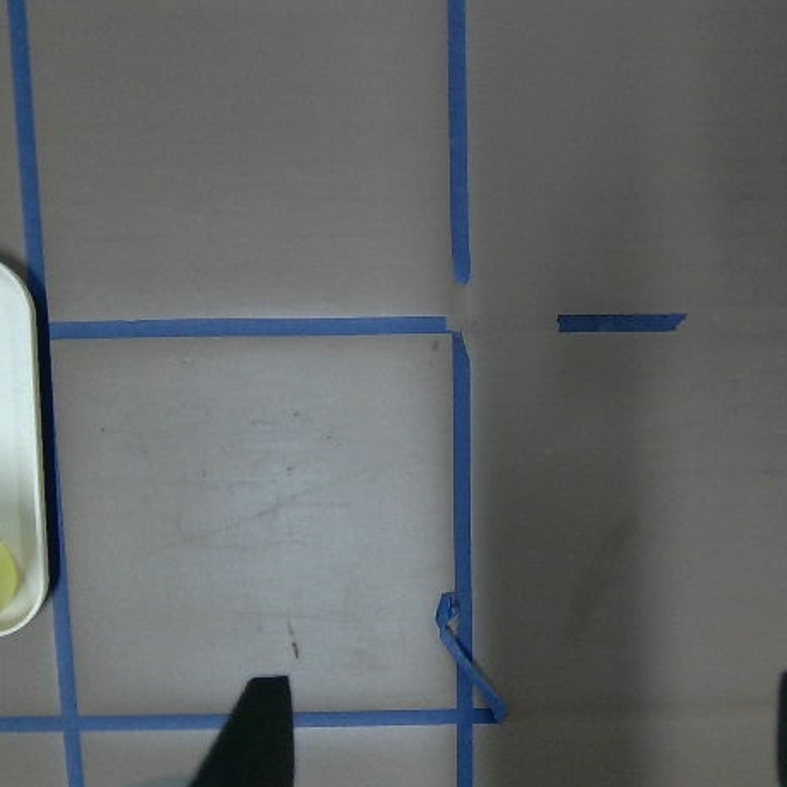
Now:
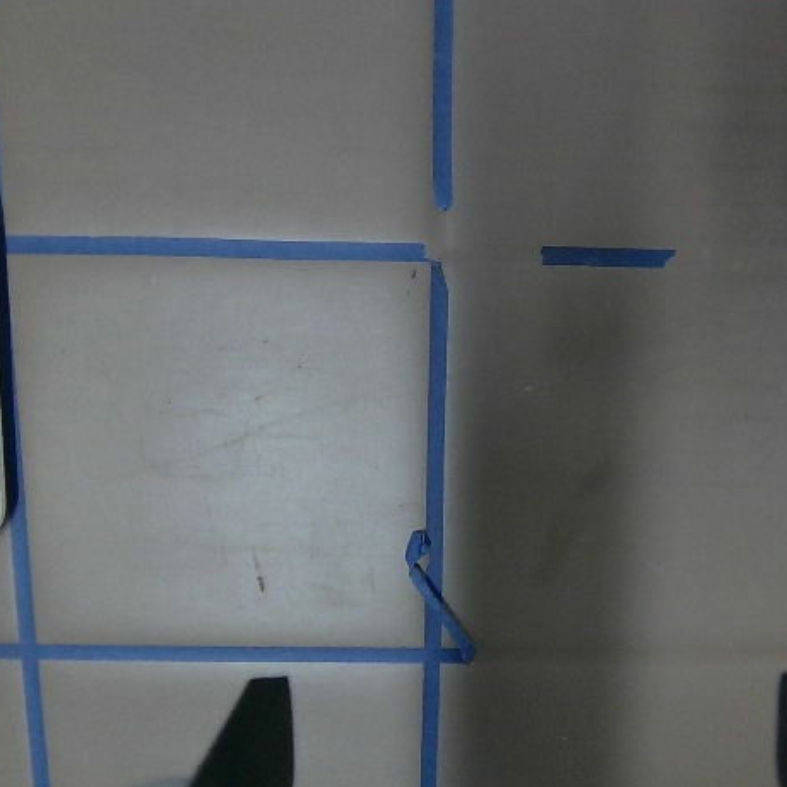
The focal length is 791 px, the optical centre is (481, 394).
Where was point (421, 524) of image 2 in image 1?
[450, 586]
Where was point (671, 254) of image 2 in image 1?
[682, 318]
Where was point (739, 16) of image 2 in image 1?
[736, 93]
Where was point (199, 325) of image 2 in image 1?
[232, 401]
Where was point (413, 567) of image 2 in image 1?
[443, 629]
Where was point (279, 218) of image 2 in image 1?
[307, 297]
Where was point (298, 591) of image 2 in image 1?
[331, 656]
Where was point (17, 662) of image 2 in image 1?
[59, 735]
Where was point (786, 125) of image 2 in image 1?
[786, 193]
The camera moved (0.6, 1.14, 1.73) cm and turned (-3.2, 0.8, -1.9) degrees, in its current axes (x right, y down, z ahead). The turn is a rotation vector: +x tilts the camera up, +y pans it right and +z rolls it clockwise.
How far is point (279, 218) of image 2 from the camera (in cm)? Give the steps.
Match in image 1: (307, 297)
Lens distortion: small
Corrected for the turn = (307, 297) rotated by (3.2, -0.8, 1.9) degrees = (298, 245)
Shift in y = 245 - 218 = 27 px
Pixels from centre = 245 - 394 = -149 px
Depth = (focal length * move down - pixels from centre * move ahead) / shift = (791 * 1.14 - (-149) * 1.73) / 27 = (901.74 - (-257.77)) / 27 = 1159.51 / 27 = 42.9 cm
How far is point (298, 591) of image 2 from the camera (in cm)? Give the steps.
Match in image 1: (331, 656)
Lens distortion: small
Corrected for the turn = (331, 656) rotated by (3.2, -0.8, 1.9) degrees = (314, 603)
Shift in x = 314 - 298 = 16 px
Pixels from centre = 314 - 481 = -167 px
Depth = (focal length * move right - pixels from centre * move ahead) / shift = (791 * 0.6 - (-167) * 1.73) / 16 = (474.6 - (-288.91)) / 16 = 763.51 / 16 = 47.7 cm
